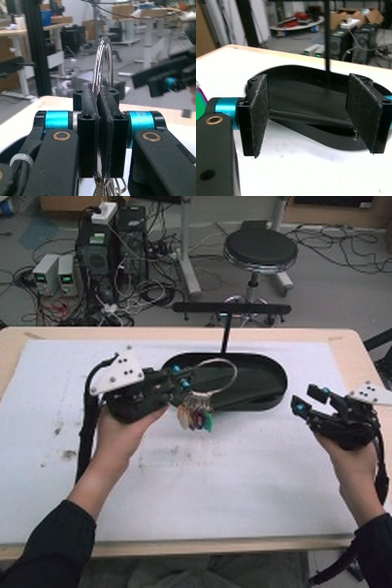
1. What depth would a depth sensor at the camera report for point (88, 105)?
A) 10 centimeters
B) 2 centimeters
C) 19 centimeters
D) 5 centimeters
A
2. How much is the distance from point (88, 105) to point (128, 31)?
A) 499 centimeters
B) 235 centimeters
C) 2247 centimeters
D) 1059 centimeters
A
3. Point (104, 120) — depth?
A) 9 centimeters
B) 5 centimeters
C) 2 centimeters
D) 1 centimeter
A
